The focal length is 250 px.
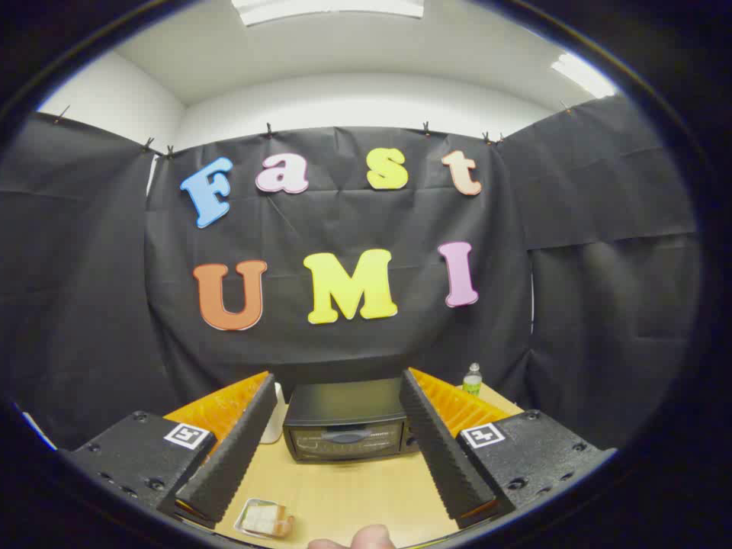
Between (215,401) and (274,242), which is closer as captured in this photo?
(215,401)

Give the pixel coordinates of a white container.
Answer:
(274, 415)

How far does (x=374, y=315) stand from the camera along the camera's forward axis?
931 millimetres

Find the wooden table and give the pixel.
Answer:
(356,496)

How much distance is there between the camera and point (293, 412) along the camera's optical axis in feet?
1.528

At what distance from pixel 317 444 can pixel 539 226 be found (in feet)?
4.299

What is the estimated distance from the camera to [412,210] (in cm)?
103.8

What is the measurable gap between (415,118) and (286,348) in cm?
148.5

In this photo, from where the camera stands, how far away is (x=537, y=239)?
98.0cm

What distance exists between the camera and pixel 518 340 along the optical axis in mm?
991

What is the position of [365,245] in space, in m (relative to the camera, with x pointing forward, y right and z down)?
(0.985, 0.000, -0.132)

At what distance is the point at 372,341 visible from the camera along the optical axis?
90.5cm

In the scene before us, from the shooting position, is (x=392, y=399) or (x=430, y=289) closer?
(x=392, y=399)

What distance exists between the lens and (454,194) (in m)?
1.059

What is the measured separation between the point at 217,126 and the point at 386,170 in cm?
97.9

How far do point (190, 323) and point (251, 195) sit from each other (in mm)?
661

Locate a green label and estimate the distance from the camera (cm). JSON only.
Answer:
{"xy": [472, 386], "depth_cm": 62.6}

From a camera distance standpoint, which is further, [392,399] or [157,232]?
[157,232]

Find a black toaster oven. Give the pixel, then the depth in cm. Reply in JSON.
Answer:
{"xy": [347, 429], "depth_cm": 42.3}

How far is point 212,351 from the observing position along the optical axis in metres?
0.771

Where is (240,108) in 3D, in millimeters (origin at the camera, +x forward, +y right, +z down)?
(954, -690, -1131)
